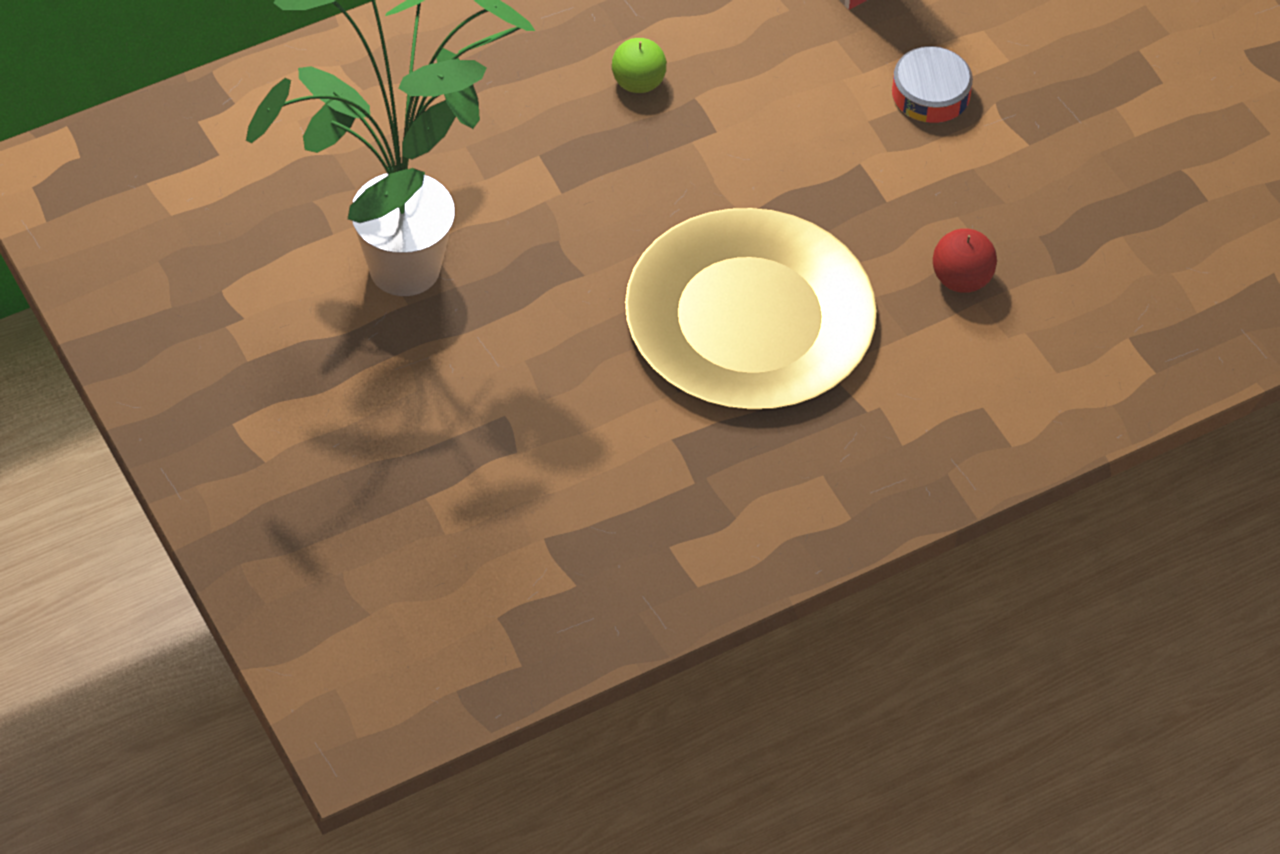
Input: What depth does the camera see the plate seen at (751, 308) at, in cm?
Output: 361 cm
Input: how far away is point (288, 733) from the plate seen at (751, 308)
Answer in cm.
Output: 68 cm
Input: I want to know how far the can seen at (932, 84) is from the camera. Answer in cm.
Output: 375 cm
